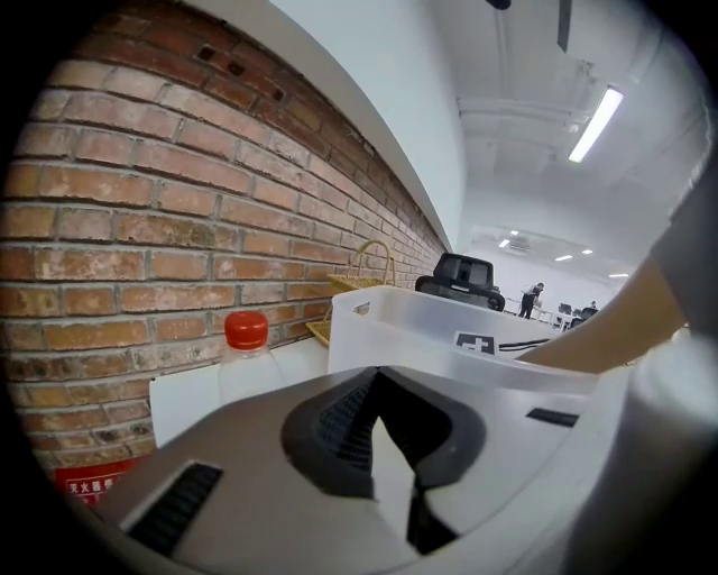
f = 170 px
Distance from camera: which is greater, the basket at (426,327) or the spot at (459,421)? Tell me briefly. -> The basket at (426,327).
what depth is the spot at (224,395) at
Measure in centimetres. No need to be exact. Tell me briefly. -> Around 9 cm.
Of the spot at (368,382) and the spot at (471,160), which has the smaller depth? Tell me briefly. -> Going with the spot at (368,382).
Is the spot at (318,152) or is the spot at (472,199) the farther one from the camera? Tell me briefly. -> The more distant is the spot at (472,199).
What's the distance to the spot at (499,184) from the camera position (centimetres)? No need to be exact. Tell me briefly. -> 203 cm from the camera.
